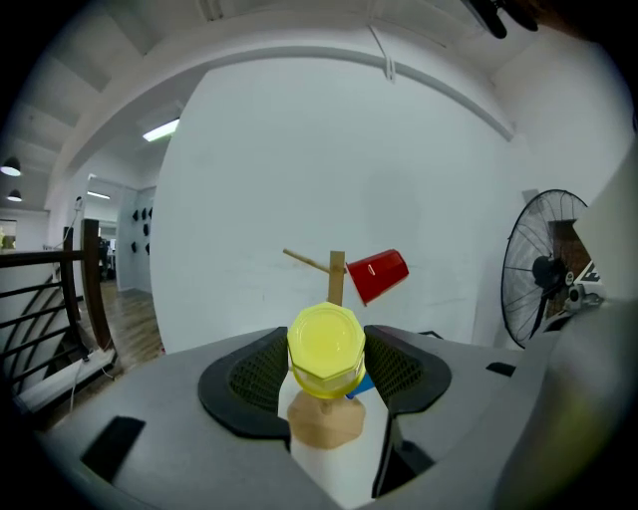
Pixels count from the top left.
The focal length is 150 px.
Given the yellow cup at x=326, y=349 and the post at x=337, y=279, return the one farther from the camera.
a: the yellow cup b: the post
b

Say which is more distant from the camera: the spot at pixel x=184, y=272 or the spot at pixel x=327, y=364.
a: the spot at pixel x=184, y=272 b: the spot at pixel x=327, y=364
a

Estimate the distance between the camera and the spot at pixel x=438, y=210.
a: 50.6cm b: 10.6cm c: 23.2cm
a

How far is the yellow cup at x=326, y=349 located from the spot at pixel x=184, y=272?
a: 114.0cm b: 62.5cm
b

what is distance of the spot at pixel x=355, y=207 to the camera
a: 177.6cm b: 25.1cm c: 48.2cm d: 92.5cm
c

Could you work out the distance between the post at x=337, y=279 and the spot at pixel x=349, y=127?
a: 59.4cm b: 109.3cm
a

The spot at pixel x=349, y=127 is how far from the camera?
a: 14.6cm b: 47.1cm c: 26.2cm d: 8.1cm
b

